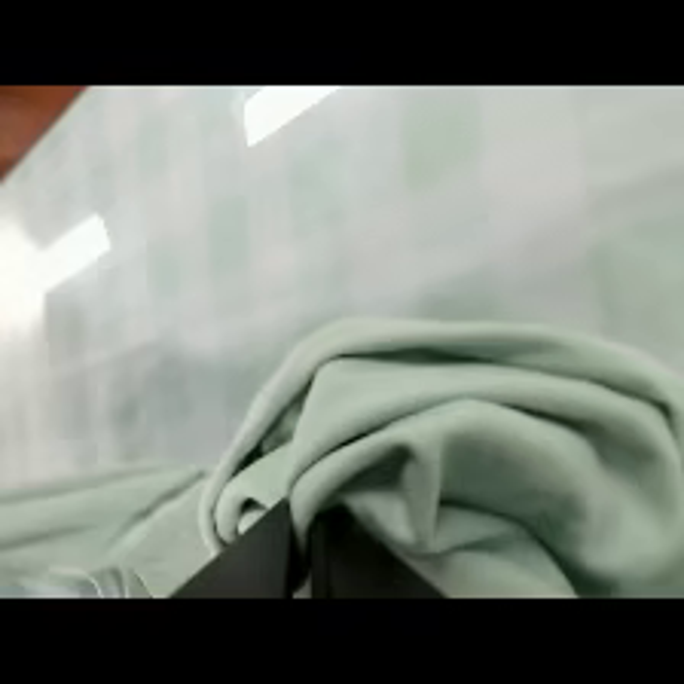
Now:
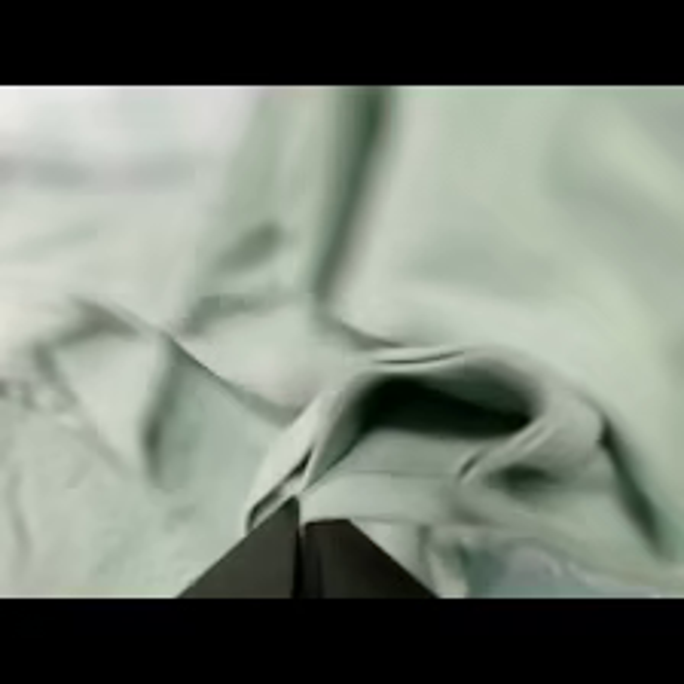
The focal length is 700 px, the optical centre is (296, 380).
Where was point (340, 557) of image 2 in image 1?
on the gripper
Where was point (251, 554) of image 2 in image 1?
on the gripper
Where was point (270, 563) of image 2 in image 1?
on the gripper
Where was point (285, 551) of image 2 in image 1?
on the gripper
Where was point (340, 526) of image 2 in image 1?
on the gripper
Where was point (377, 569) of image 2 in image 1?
on the gripper
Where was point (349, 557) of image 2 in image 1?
on the gripper
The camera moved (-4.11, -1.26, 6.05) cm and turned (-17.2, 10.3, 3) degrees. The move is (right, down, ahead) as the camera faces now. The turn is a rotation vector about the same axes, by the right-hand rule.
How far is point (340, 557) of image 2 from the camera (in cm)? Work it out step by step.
In image 1: it moves with the camera, so can't triangulate
Depth by eye ≈ 15.1 cm
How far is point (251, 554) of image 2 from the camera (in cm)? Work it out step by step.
In image 1: it moves with the camera, so can't triangulate
Depth by eye ≈ 15.2 cm
